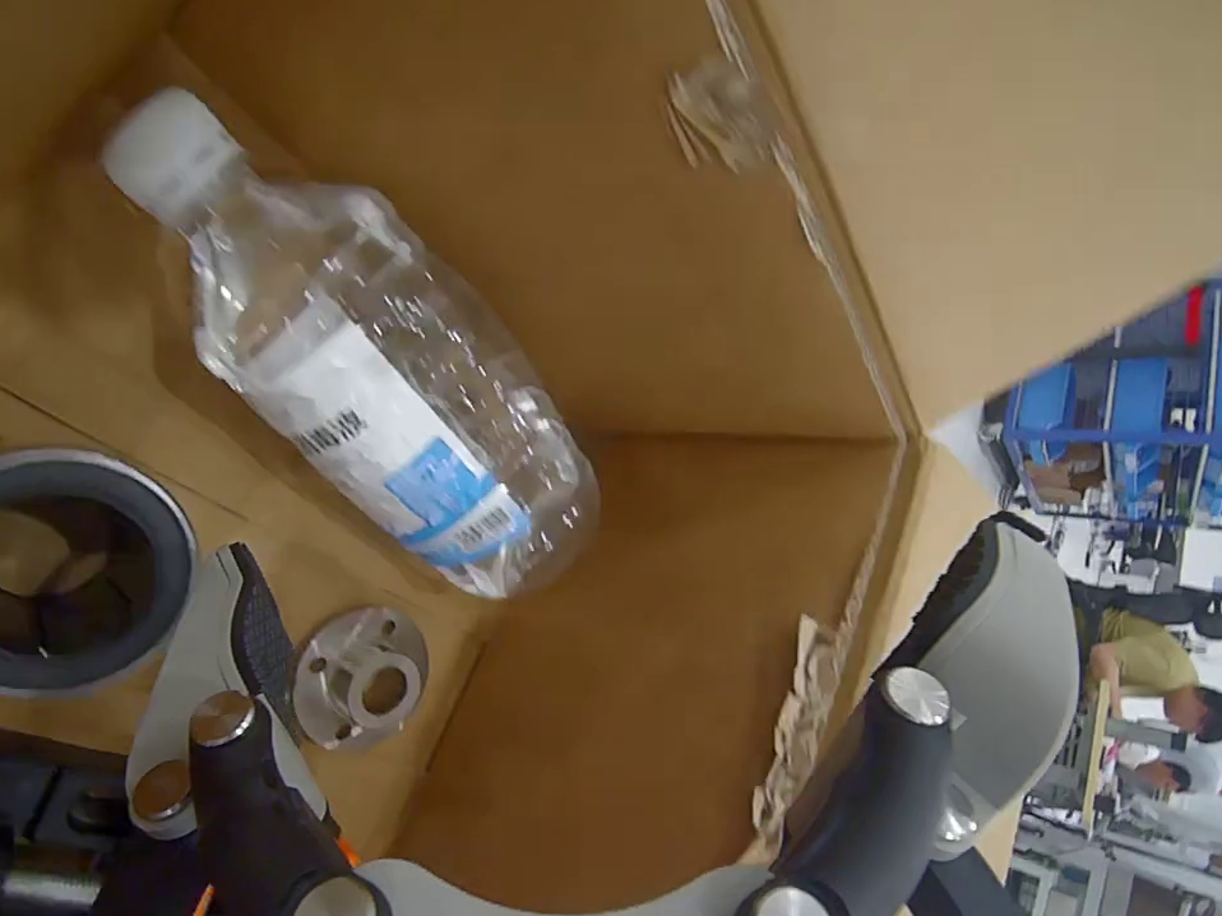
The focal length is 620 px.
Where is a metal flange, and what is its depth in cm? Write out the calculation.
Pixel: (360, 679)
Endpoints: (360, 607), (360, 749)
Apparent span = 749 - 607 = 142 px
Actual span ≈ 5.2 cm
Depth = focal length * actual span / apparent span = 620 * 5.2 / 142 = 22.7 cm
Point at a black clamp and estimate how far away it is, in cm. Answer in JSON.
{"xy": [4, 836], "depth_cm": 16.3}
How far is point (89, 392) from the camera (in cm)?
18.4
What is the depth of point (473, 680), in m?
0.271
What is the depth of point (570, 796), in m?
0.217
